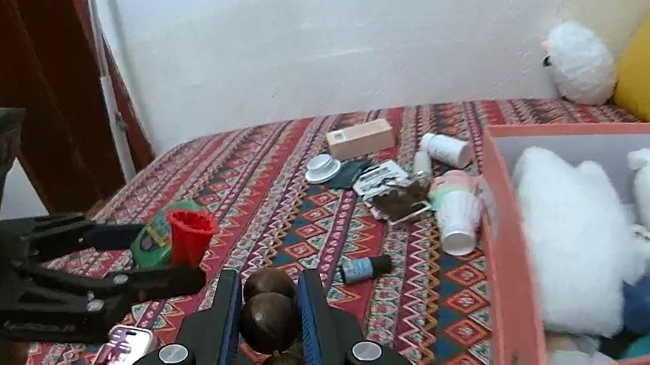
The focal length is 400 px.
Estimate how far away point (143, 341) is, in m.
0.466
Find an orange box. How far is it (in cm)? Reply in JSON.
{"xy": [367, 138], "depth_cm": 70.7}
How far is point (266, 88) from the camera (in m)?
1.055
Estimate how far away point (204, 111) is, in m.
1.170
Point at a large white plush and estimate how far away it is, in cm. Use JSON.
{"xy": [563, 266], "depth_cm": 29.0}
